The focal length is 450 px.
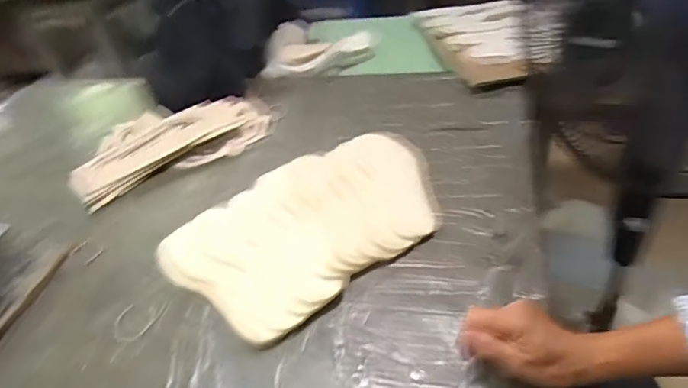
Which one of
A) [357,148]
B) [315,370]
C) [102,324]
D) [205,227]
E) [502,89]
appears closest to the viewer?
[315,370]

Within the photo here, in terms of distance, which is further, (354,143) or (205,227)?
(354,143)

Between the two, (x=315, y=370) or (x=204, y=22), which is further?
(x=204, y=22)

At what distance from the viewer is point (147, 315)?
0.57m

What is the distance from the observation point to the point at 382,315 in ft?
1.66

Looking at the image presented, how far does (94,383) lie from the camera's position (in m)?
0.51

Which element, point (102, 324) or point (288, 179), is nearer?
point (102, 324)

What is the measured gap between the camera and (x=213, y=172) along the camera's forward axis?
76.9cm

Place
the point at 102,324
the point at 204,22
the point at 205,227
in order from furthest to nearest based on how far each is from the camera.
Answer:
the point at 204,22 > the point at 205,227 > the point at 102,324

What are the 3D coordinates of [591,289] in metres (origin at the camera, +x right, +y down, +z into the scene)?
(0.578, 0.223, 1.062)

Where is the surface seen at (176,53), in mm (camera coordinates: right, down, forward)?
(-335, -280, 912)

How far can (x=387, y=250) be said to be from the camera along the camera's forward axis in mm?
560

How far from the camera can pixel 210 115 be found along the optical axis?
2.754 feet

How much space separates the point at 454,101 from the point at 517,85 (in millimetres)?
114

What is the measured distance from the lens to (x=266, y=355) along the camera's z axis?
19.30 inches

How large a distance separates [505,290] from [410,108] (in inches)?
15.99

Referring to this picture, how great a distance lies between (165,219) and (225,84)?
0.36 m

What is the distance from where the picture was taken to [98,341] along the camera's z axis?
0.55 m

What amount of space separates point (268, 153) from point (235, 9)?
0.42 meters

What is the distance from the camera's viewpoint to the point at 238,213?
2.170 ft

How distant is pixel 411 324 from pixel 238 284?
0.717 ft

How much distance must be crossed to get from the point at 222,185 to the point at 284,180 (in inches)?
4.58

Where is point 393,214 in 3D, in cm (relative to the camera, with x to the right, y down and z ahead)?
(6.6, 2.7, 60.9)
